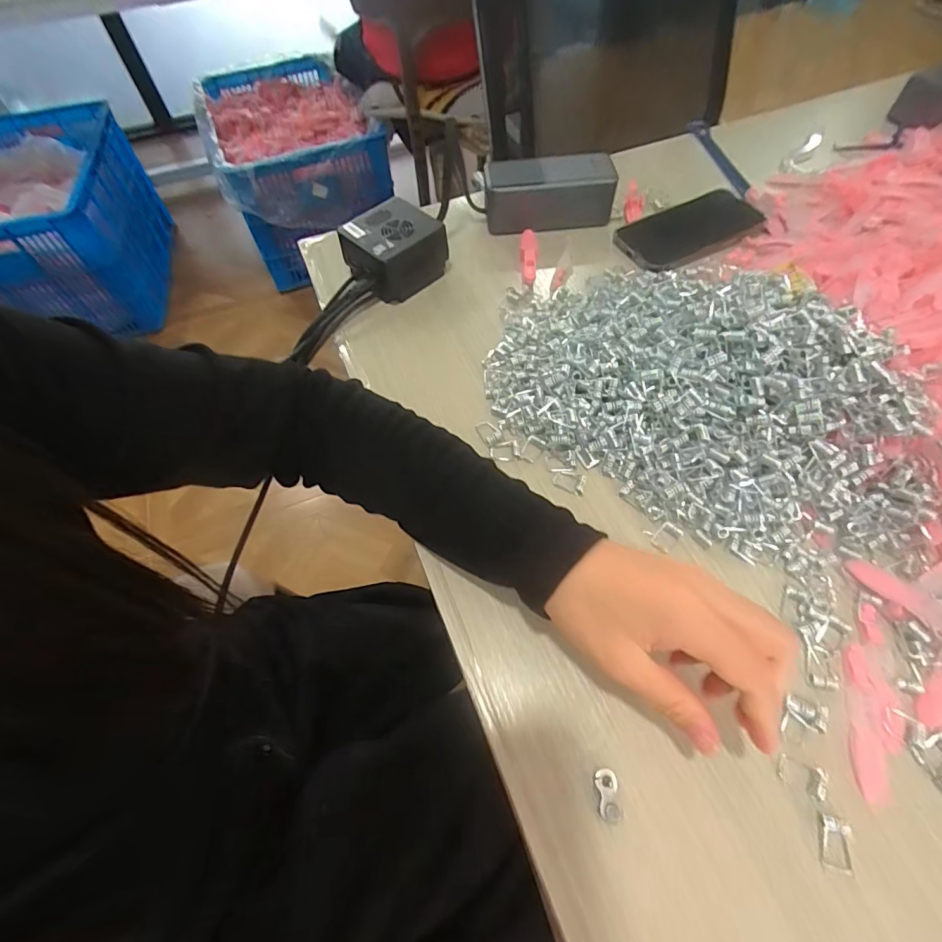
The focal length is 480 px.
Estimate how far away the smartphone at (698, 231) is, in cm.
48.4
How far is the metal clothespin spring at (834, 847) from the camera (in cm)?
24.0
